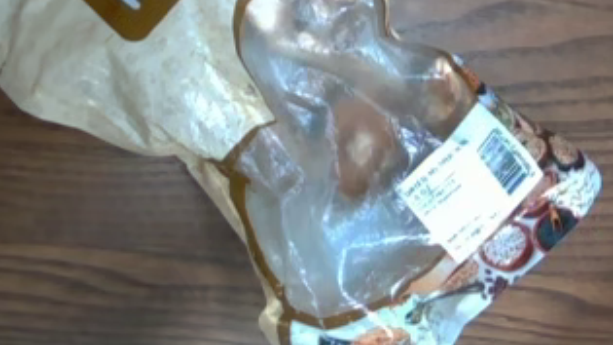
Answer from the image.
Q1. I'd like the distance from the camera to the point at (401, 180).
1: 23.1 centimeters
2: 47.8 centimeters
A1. 1

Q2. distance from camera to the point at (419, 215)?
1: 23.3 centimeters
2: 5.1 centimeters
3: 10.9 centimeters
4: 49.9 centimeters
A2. 1

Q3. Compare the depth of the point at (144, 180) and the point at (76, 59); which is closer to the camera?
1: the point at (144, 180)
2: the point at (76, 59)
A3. 2

